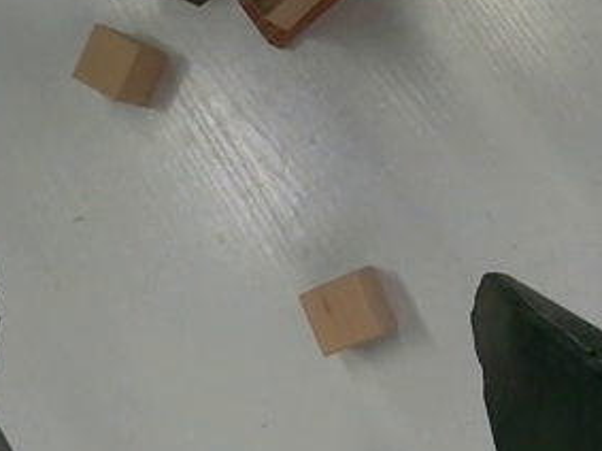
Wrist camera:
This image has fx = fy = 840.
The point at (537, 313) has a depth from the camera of 5in.
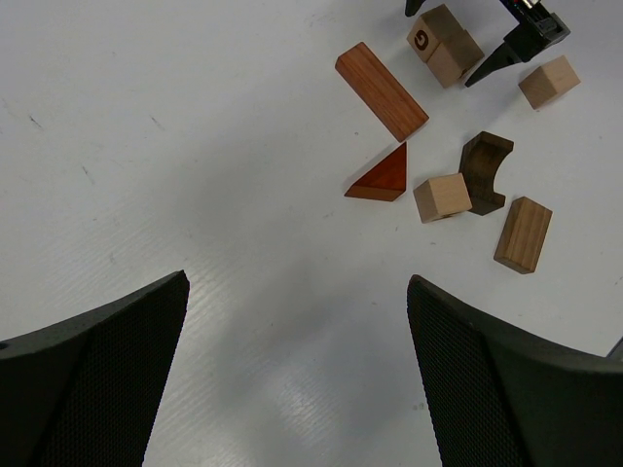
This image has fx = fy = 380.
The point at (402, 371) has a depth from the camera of 11in.
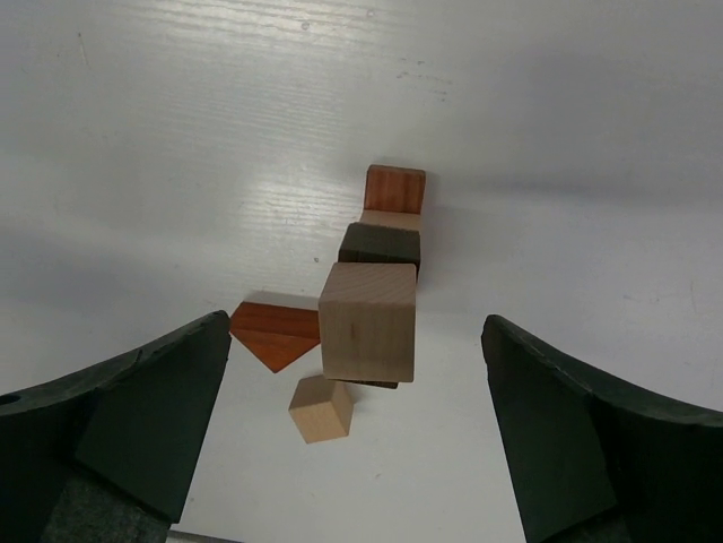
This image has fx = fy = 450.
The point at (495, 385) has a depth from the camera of 5in.
